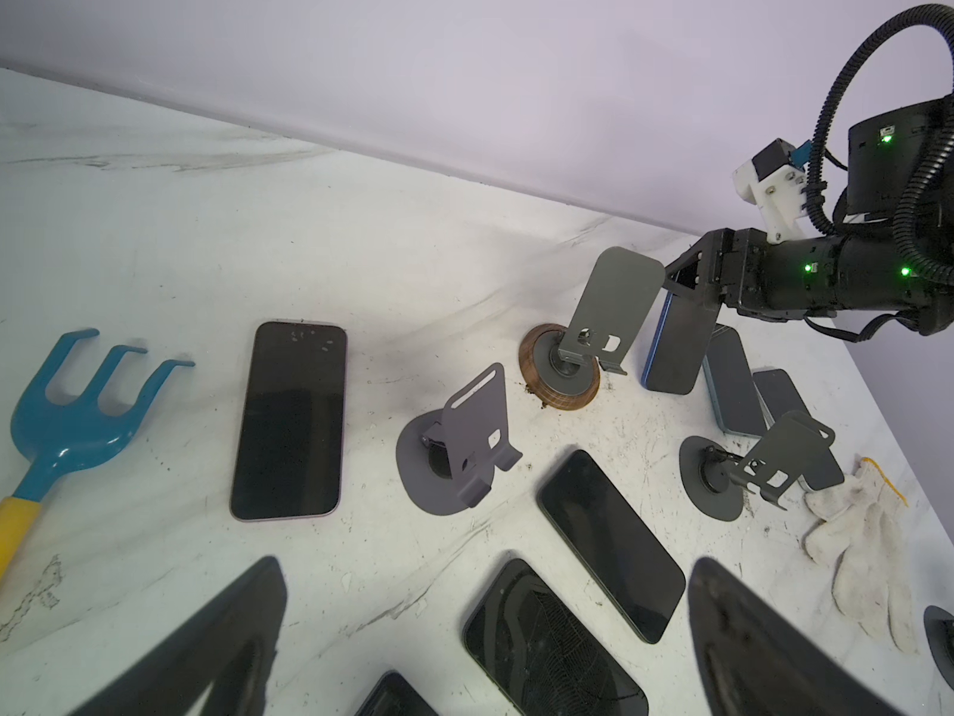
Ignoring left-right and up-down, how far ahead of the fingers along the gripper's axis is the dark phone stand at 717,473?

26.8 cm

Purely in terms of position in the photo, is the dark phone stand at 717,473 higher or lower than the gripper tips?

higher

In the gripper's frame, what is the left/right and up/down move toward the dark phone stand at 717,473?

24.3 cm to the right / 21.7 cm down

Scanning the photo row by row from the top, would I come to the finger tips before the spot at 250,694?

yes

